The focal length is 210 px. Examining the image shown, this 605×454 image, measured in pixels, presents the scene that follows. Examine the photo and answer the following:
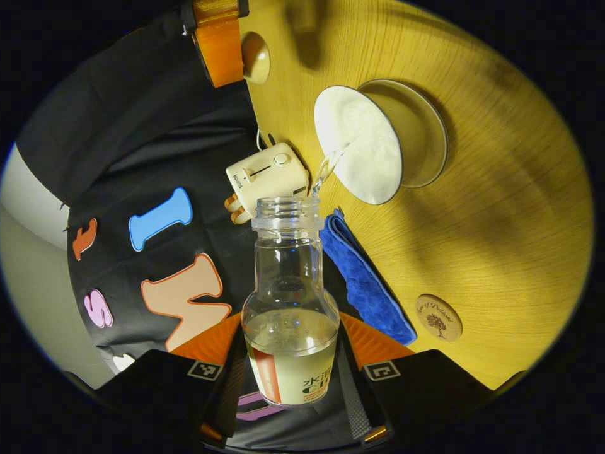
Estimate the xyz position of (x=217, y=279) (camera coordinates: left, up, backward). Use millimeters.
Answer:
(188, -132, -403)

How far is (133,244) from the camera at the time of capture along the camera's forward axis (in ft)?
1.362

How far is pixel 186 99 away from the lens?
42.7 centimetres

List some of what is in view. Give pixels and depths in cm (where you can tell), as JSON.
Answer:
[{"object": "small round wooden coaster", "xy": [438, 317], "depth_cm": 17.3}, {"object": "white round teacup", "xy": [375, 146]}, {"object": "clear plastic water bottle", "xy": [290, 302]}]

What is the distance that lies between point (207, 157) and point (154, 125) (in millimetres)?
247

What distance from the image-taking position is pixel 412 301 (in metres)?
0.224

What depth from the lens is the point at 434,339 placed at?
19.4cm

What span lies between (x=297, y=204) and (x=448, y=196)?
0.357ft

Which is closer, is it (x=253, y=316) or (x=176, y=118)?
(x=253, y=316)

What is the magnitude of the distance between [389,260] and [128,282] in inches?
23.92

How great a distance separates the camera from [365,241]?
0.291 meters

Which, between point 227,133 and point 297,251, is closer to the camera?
point 297,251

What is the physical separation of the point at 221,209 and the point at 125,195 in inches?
14.61

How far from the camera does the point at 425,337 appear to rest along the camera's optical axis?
0.723ft

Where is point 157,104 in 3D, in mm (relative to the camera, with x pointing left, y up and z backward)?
(457, 454, -399)

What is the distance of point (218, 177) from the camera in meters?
0.501

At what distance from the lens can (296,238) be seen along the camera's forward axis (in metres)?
0.095

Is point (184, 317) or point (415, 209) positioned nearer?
point (415, 209)
